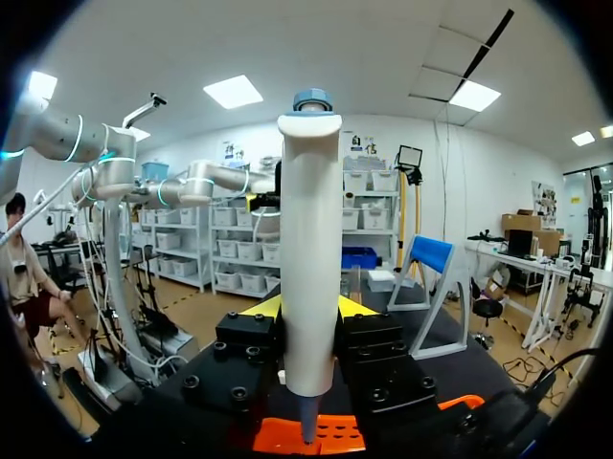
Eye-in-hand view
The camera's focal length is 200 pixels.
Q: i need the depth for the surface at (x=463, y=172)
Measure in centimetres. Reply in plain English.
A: The camera sees the surface at (x=463, y=172) at a depth of 235.6 cm.
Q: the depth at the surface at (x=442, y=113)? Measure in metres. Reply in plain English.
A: The z-distance from the camera to the surface at (x=442, y=113) is 2.147 m.
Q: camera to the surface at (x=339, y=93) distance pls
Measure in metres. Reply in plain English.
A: The distance from the camera to the surface at (x=339, y=93) is 2.136 m.
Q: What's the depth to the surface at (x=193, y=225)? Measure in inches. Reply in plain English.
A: From the viewpoint of this photo, the surface at (x=193, y=225) is 98.7 in away.
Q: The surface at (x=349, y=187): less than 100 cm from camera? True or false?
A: False
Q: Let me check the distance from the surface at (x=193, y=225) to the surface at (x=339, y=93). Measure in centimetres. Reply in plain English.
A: Going straight from the surface at (x=193, y=225) to the surface at (x=339, y=93) covers 262.0 cm.
